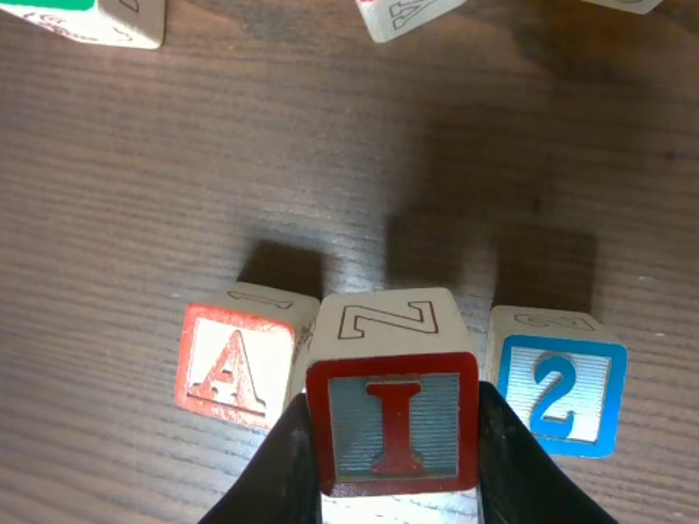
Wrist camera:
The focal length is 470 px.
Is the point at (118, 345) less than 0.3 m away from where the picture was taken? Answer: Yes
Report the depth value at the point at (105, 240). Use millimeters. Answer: Measured from the camera, the point at (105, 240) is 160 mm away.
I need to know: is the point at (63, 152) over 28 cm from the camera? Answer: No
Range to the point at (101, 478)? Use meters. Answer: The distance from the camera to the point at (101, 478) is 0.174 m.
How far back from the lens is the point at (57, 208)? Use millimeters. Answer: The distance from the camera to the point at (57, 208) is 162 mm.
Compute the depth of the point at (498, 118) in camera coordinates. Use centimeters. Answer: The point at (498, 118) appears at a camera distance of 13.3 cm.
